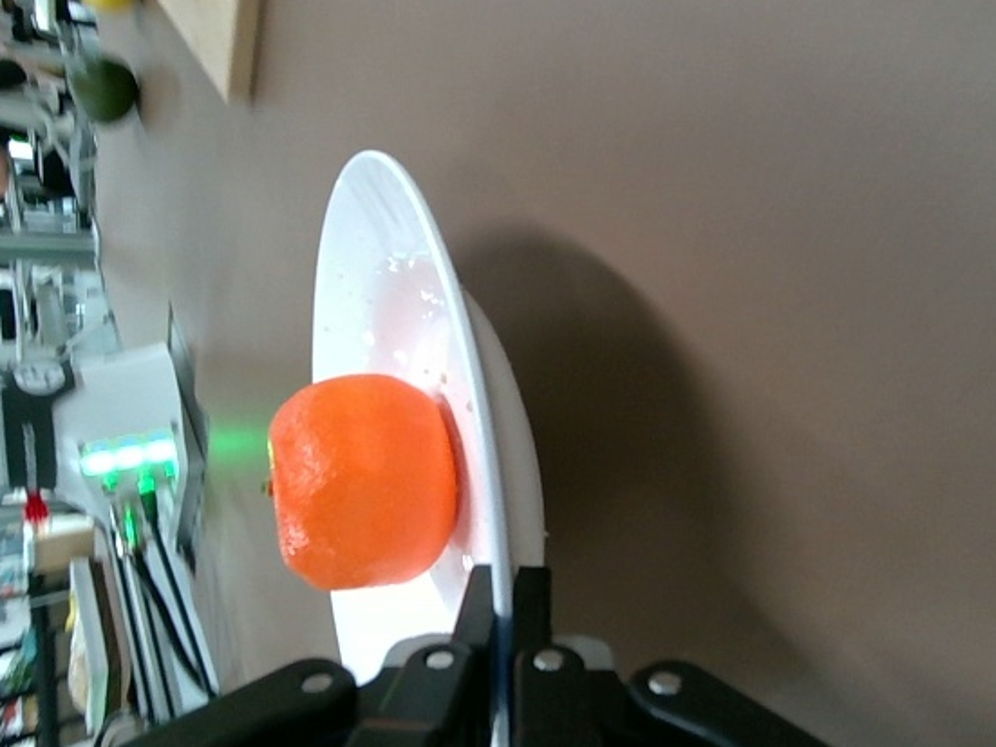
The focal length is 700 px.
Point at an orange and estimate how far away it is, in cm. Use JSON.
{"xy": [358, 444], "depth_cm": 21.5}
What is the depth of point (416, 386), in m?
0.261
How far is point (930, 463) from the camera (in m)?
0.145
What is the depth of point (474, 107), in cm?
26.8
